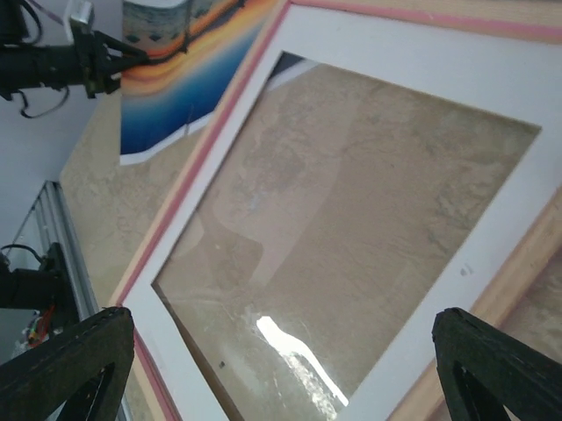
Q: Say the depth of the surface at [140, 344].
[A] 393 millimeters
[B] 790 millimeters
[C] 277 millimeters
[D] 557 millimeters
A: A
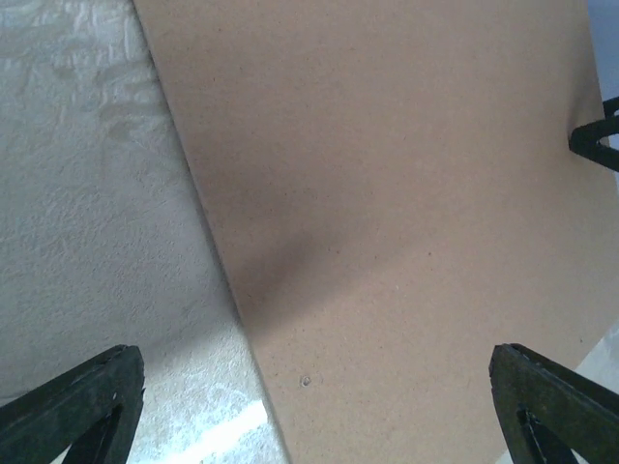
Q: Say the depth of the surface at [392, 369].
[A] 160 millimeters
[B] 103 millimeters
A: A
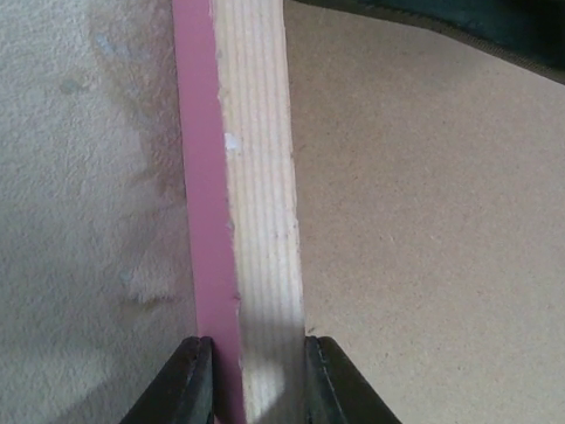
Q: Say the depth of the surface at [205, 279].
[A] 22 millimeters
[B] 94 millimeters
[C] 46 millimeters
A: B
